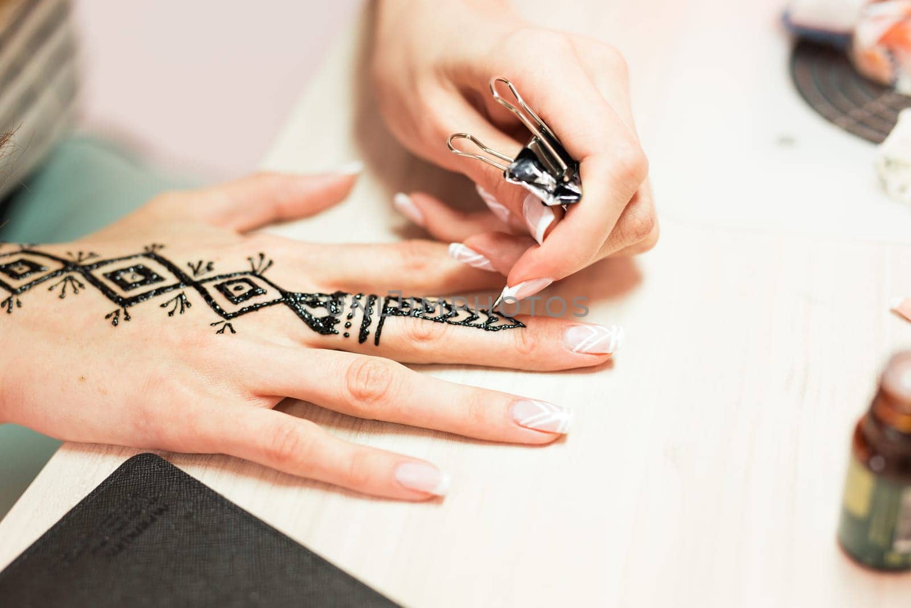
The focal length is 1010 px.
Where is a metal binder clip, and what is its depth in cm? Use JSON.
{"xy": [533, 158], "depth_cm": 28.8}
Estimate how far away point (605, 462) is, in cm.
27.8
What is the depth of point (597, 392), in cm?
29.6
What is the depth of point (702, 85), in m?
0.39
